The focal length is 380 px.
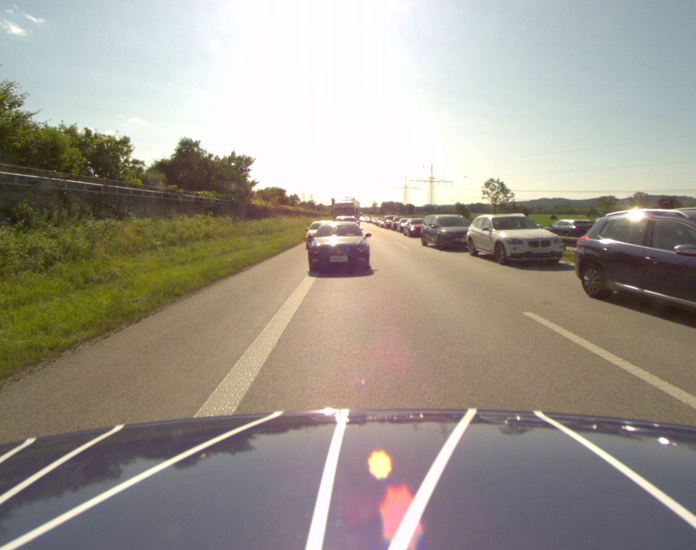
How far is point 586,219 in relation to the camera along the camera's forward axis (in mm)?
41718

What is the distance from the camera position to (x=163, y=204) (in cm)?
1721

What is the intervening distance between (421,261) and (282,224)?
1031 inches

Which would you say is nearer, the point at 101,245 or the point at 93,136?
the point at 101,245

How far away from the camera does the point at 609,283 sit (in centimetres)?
630

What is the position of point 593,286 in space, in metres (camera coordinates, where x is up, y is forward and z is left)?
(-0.17, 6.67, -4.28)

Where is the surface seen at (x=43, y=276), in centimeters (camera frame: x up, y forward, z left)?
(2, 867, 695)

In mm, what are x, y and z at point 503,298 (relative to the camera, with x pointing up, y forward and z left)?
(-426, 7642, -3106)

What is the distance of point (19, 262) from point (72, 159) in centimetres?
585

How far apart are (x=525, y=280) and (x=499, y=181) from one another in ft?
208

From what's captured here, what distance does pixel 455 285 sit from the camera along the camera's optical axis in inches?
354

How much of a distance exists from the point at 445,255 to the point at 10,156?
14835 millimetres

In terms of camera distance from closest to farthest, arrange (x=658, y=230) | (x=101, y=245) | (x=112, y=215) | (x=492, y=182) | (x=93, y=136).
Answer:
(x=658, y=230)
(x=101, y=245)
(x=112, y=215)
(x=93, y=136)
(x=492, y=182)

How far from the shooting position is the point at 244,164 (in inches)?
1237

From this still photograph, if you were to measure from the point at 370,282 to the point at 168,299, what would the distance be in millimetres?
4674

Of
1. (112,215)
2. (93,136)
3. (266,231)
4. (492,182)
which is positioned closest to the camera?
(112,215)

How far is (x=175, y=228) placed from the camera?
53.1 ft

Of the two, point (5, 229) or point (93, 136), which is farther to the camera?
point (93, 136)

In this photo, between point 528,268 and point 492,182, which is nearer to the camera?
point 528,268

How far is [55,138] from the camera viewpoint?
37.6 ft

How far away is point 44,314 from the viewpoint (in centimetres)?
707

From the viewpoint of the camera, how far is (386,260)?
14.4 meters

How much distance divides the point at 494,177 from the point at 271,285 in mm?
65091
